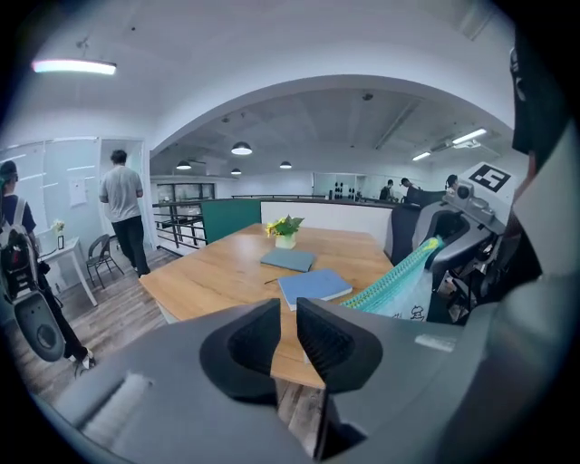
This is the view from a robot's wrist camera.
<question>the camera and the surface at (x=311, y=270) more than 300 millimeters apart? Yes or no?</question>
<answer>Yes</answer>
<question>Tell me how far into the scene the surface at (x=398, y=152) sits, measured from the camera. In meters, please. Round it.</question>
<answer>4.14 meters</answer>
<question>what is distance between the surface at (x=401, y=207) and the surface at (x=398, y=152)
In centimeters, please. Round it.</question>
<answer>569 centimeters</answer>
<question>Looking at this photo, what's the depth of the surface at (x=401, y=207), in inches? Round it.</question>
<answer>32 inches</answer>
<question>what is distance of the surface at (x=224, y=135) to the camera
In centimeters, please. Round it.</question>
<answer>378 centimeters</answer>
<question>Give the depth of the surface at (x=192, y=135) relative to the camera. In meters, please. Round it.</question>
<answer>3.31 meters</answer>
